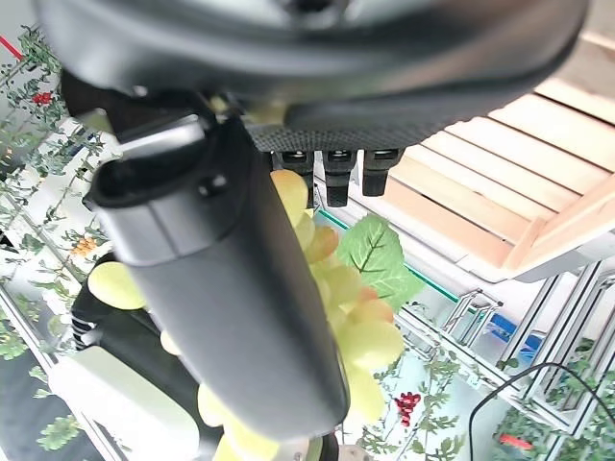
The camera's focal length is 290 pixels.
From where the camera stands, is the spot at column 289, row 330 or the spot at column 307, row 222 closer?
spot at column 289, row 330
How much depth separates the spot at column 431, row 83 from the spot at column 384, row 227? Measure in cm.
15.0
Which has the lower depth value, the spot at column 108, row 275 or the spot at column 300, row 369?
spot at column 300, row 369
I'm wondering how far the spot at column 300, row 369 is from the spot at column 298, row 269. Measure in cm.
2.6
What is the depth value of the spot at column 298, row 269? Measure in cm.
6.8
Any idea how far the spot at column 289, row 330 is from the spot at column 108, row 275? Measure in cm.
10.6
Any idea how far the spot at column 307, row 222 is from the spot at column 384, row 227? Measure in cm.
9.6
